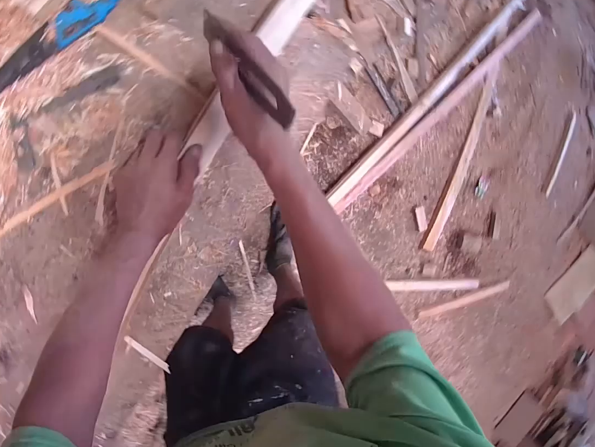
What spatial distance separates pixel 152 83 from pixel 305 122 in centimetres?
23.5

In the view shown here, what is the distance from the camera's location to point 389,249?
57.00 inches

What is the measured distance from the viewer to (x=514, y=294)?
1.732 m

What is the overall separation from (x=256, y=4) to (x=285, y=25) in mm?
59

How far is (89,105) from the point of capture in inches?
15.05

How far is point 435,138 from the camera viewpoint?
55.86 inches

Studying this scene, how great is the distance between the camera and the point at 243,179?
49.3 centimetres

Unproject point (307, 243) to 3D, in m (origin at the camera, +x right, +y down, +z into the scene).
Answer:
(0.010, 0.021, 0.348)

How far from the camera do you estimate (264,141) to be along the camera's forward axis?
0.334 metres

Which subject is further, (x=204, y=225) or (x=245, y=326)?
(x=245, y=326)

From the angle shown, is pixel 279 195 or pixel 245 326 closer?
pixel 279 195

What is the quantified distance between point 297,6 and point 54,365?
55.1 centimetres

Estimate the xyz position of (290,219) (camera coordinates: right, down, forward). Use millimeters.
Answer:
(-7, -4, 355)

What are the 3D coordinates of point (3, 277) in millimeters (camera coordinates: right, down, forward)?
(-454, 82, 369)

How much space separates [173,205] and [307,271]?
0.176 meters

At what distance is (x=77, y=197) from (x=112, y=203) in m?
0.055

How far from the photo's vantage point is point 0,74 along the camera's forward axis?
323mm

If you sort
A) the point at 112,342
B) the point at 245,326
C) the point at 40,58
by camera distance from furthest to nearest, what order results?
1. the point at 245,326
2. the point at 40,58
3. the point at 112,342

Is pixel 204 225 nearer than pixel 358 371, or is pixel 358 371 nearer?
pixel 358 371

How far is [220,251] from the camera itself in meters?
0.493

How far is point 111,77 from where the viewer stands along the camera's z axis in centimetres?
38.6

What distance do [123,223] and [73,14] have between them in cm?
34.0

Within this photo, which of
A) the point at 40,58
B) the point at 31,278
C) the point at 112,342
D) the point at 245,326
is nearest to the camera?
the point at 112,342
